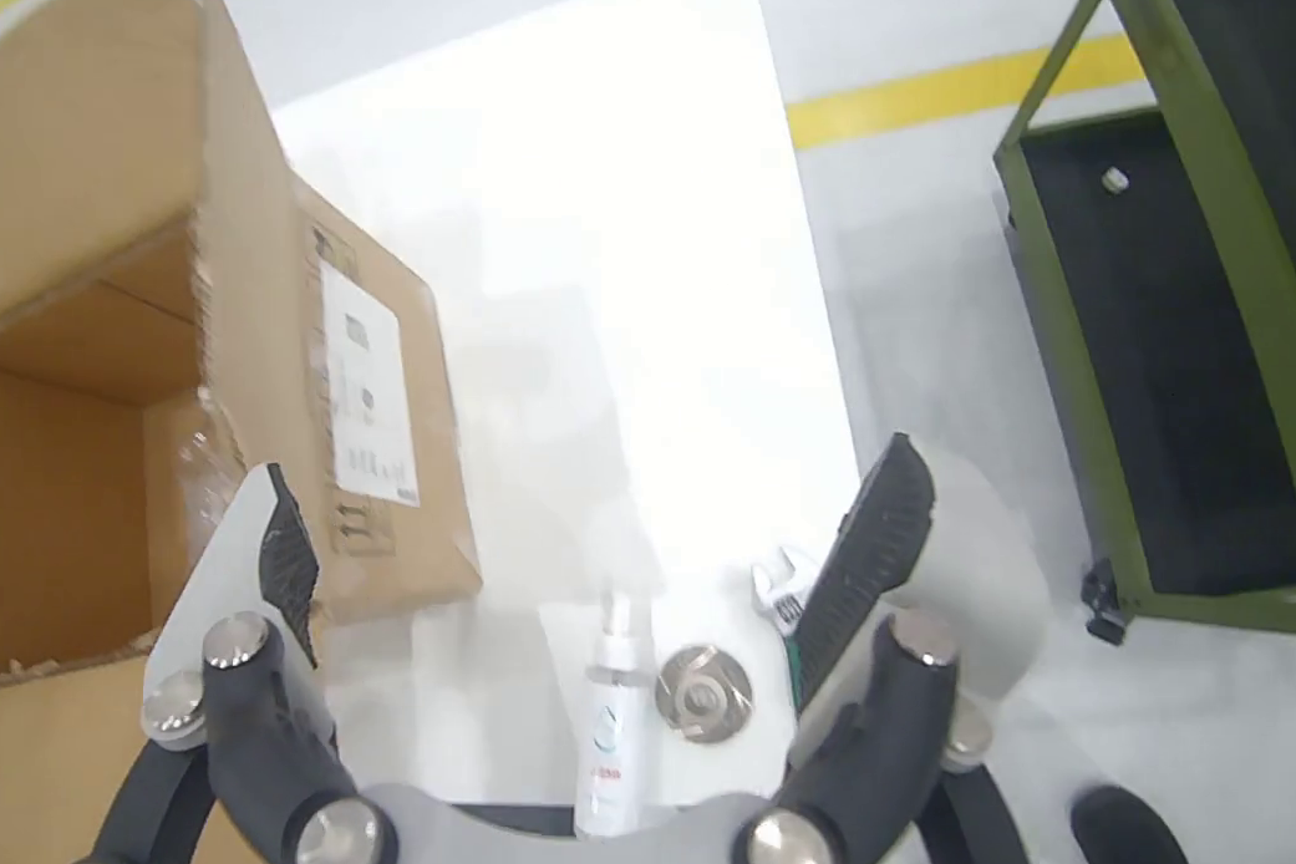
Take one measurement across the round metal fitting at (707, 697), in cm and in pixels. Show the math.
Real size ≈ 5.6 cm
Edge pixels: (668, 658), (739, 730)
Size in the image = √((739 − 668)² + (730 − 658)²) = 101 px
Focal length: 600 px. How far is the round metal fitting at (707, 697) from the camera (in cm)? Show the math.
Distance = focal length × real size ÷ size in the image = 600 × 5.6 ÷ 101 = 33.3 cm
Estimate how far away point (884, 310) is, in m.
0.942
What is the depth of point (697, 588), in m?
0.369
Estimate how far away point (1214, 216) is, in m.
0.477
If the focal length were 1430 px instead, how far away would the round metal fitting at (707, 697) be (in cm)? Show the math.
Distance = focal length × real size ÷ size in the image = 1430 × 5.6 ÷ 101 = 79.3 cm
